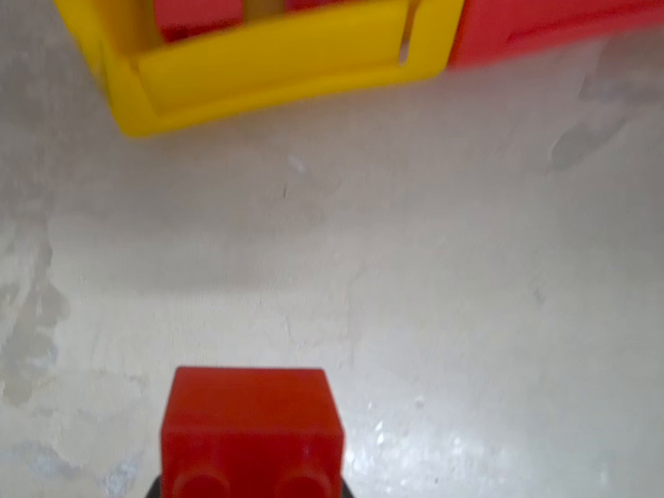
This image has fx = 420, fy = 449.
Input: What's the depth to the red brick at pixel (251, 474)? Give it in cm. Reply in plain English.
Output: Measured from the camera, the red brick at pixel (251, 474) is 7.0 cm away.
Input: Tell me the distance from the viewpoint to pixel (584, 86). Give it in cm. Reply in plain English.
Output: From the lens, pixel (584, 86) is about 19.7 cm away.
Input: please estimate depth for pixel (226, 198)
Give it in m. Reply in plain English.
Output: The depth of pixel (226, 198) is 0.180 m.
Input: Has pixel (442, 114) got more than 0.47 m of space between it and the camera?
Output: No
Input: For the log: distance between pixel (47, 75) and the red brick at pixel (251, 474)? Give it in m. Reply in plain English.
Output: distance from pixel (47, 75) to the red brick at pixel (251, 474) is roughly 0.183 m
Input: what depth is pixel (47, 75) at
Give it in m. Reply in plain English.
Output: Measured from the camera, pixel (47, 75) is 0.165 m away.
